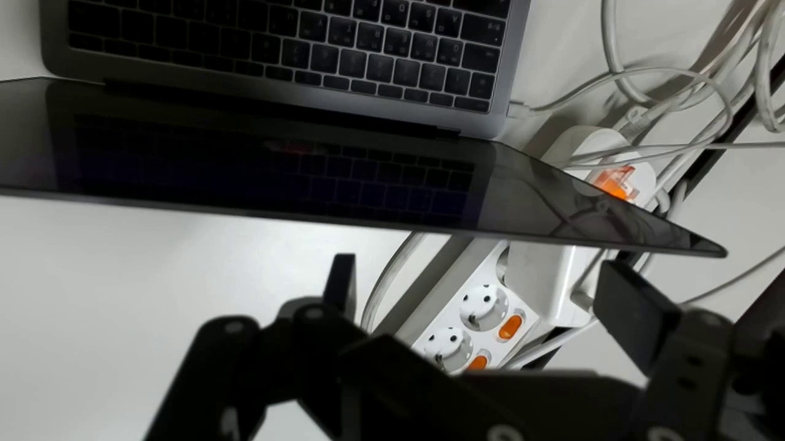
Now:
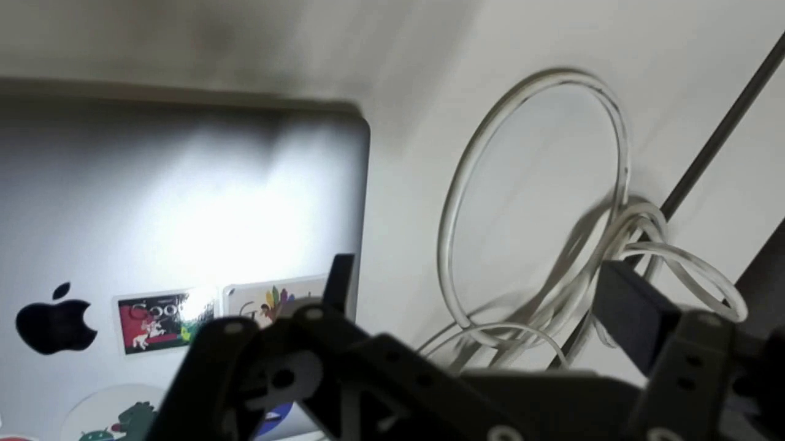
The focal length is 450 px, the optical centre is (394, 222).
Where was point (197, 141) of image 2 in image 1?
out of view
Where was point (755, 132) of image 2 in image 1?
out of view
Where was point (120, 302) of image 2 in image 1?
out of view
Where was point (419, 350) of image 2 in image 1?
[572, 94]
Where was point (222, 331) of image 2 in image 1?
on the gripper
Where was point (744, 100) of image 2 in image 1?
out of view
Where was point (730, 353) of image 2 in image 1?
on the gripper
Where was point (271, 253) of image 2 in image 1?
out of view
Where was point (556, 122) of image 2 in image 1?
out of view
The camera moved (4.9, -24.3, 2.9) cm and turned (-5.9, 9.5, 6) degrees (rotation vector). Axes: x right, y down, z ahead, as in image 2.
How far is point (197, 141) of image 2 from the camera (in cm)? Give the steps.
In image 1: out of view, so can't triangulate
Depth by eye ≈ 21.6 cm
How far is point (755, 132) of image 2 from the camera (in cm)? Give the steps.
In image 1: out of view, so can't triangulate
Depth by eye ≈ 38.4 cm
